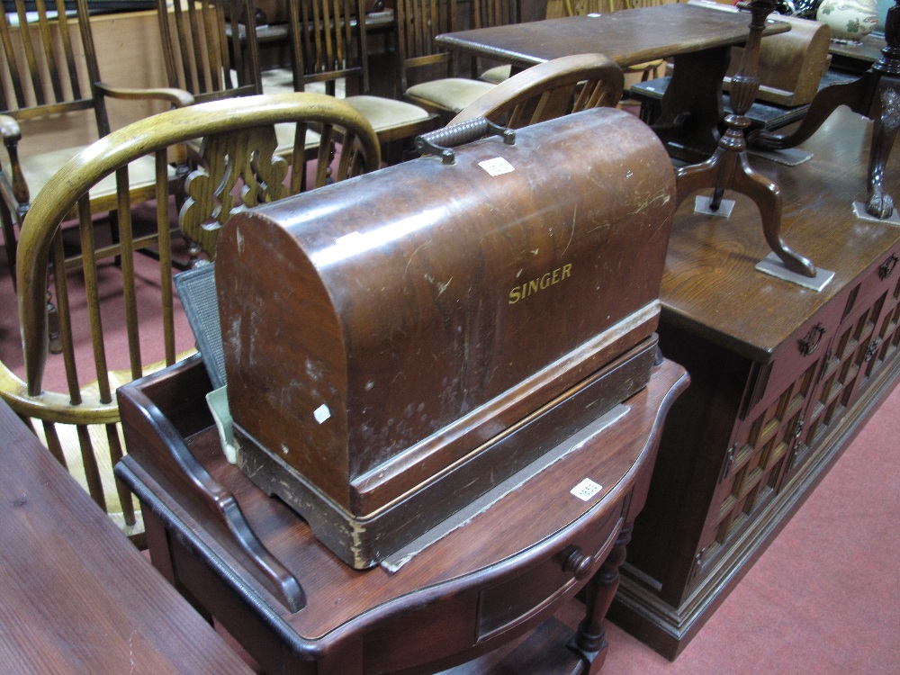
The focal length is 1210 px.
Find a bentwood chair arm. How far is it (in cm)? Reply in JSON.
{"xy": [138, 148], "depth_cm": 129.3}
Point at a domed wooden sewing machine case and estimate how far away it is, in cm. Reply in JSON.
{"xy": [443, 324], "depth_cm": 119.1}
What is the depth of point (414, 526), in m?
1.259
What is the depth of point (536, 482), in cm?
136.2
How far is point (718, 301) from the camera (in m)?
1.752
